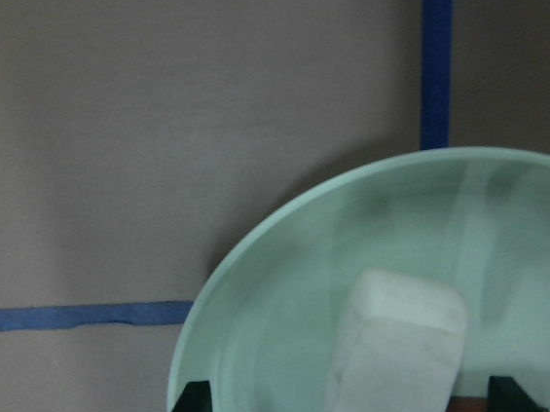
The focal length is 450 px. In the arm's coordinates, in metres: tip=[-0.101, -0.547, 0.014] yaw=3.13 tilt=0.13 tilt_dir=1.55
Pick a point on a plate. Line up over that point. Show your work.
Plate: at (515, 227)
Where the gripper would land: (346, 391)
Error right in the image ~ 0.063 m
Error up in the image ~ 0.054 m
Image right, in the arm's axes = (cos(yaw), sin(yaw)) = (cos(3.13), sin(3.13)) = (-1.000, 0.012)
Image up, in the arm's axes = (-sin(yaw), cos(yaw)) = (-0.012, -1.000)
Move = error right * image right + error up * image up = 0.063 * (-1.000, 0.012) + 0.054 * (-0.012, -1.000) = (-0.064, -0.053) m
Target = tip + move = (-0.101, -0.547) + (-0.064, -0.053) = (-0.165, -0.600) m
Length of the move = sqrt((-0.064)**2 + (-0.053)**2) = 0.083 m
Lined up already (within 0.02 m)? 0.083 >= 0.02, so no
